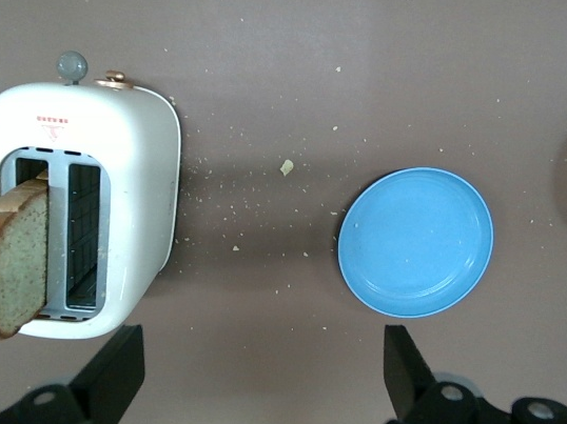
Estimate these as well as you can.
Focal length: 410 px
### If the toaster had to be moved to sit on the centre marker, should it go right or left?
Right.

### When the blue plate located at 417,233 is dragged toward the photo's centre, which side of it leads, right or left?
Left.

